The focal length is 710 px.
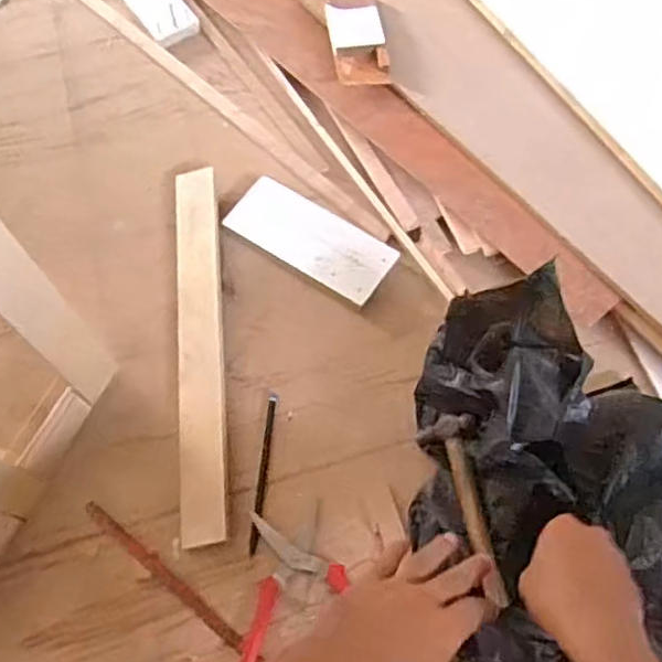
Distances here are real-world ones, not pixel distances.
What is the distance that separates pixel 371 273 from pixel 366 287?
0.71 inches

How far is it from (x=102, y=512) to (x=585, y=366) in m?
0.50

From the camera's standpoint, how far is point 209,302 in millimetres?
820

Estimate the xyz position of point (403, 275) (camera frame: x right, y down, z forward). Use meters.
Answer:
(0.084, -0.065, 0.818)

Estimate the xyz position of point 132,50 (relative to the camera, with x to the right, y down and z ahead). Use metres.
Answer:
(-0.278, -0.395, 0.994)

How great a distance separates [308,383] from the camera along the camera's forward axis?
0.78m

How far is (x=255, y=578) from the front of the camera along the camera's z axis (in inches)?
27.54

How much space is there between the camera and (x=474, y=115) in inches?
36.22

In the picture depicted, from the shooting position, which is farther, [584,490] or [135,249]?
[135,249]

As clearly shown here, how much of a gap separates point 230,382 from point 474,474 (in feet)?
0.92

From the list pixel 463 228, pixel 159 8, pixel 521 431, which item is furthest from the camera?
pixel 159 8

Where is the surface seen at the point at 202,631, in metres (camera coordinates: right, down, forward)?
(-0.123, 0.287, 0.685)

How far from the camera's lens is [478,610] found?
0.50 meters

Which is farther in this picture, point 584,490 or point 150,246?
point 150,246

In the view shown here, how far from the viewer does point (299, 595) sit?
27.07 inches

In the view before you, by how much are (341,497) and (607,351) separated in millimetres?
335

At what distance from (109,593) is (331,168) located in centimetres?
54.7

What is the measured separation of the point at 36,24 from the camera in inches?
40.44

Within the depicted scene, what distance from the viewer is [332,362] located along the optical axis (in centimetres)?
78.8

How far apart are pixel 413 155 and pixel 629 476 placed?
447mm

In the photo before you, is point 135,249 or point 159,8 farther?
point 159,8

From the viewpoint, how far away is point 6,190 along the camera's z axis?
90.7 centimetres

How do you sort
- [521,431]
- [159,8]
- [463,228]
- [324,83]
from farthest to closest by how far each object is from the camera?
1. [159,8]
2. [324,83]
3. [463,228]
4. [521,431]
